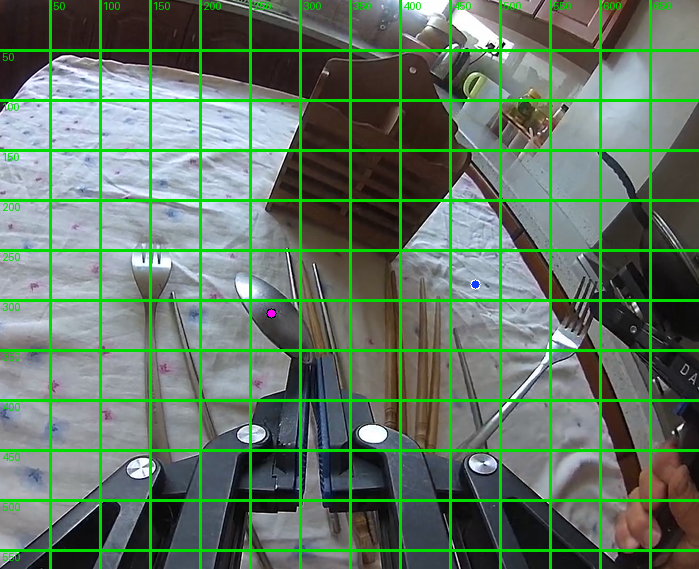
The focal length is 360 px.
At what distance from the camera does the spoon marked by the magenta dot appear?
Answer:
~121 mm
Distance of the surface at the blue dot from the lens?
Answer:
~426 mm
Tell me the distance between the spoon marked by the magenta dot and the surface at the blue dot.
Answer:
~357 mm
